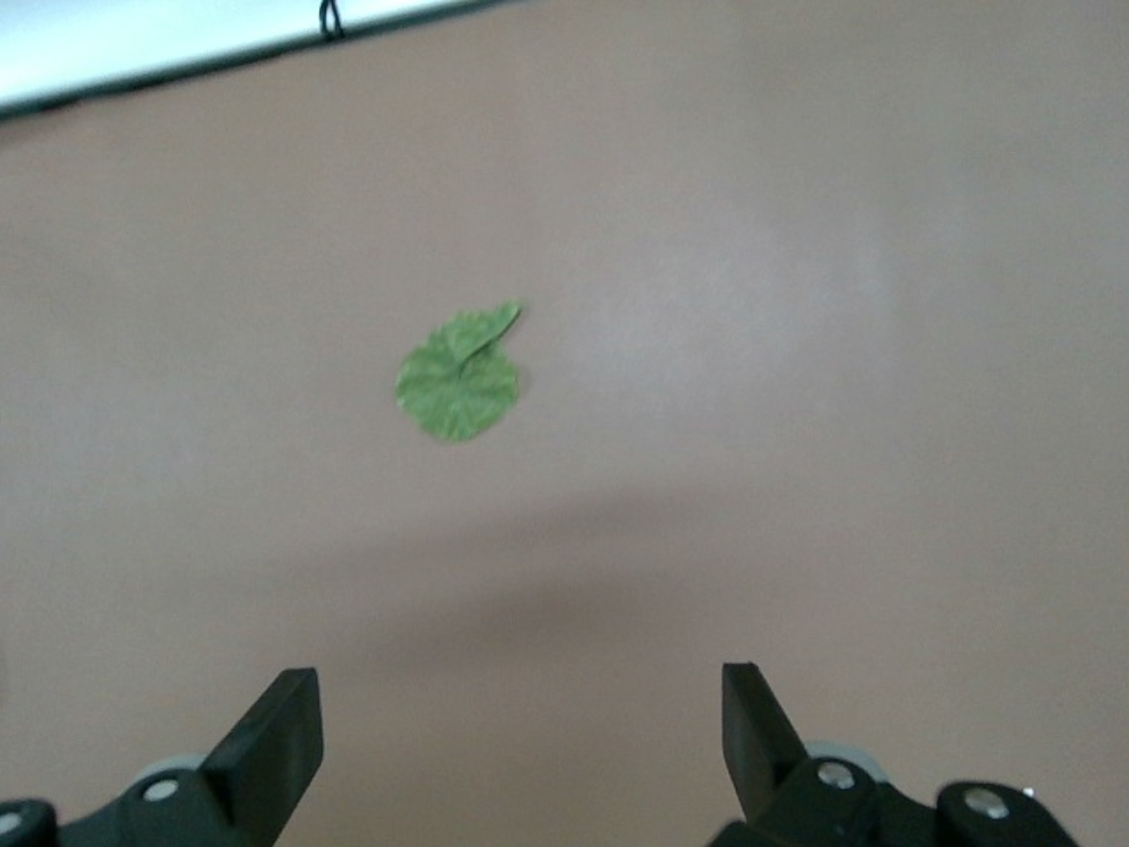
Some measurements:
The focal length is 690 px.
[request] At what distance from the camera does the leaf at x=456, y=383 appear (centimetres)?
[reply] 64.5 centimetres.
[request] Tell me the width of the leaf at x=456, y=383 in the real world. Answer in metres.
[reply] 0.113 metres.
